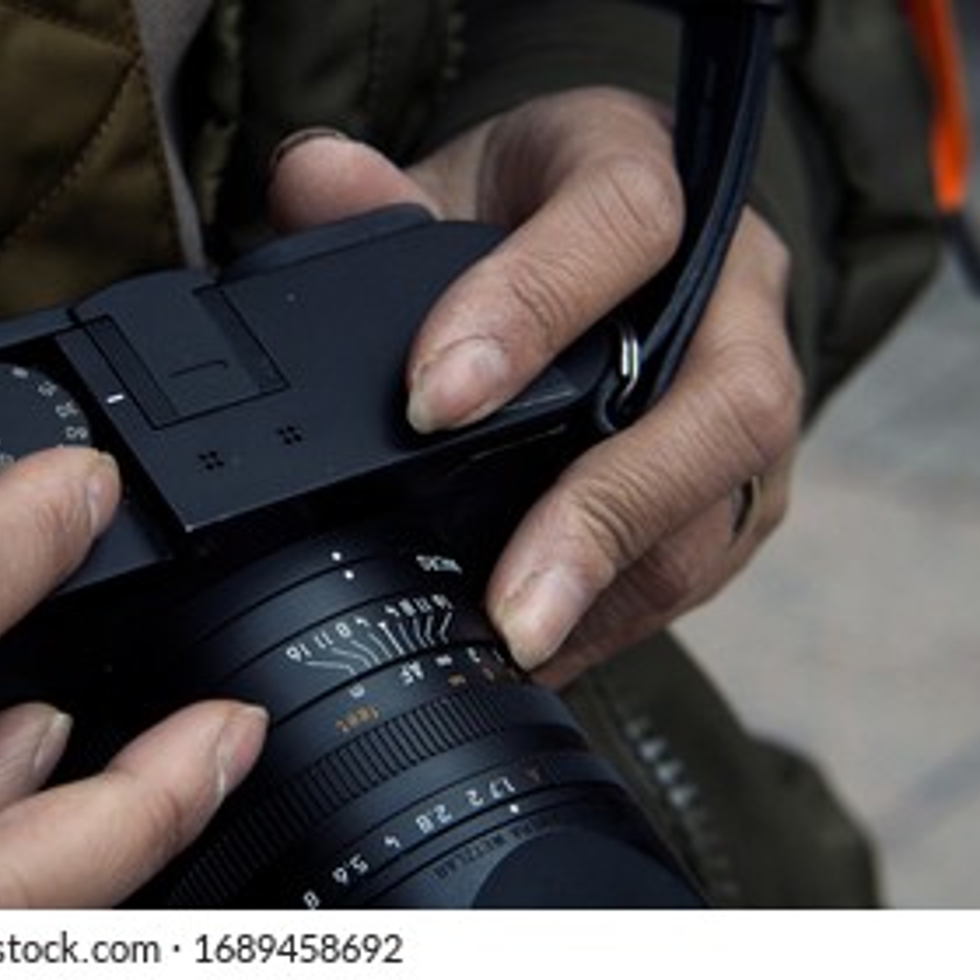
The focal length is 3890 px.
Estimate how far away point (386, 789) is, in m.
0.482
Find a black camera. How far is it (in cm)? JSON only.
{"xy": [239, 565], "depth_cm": 49.6}
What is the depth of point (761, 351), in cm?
58.0
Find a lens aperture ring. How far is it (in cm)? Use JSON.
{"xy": [362, 775], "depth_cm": 48.2}
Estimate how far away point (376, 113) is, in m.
0.617
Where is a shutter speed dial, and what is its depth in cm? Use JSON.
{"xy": [1, 418], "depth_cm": 49.3}
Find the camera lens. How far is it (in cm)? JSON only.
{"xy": [393, 750], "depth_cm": 48.4}
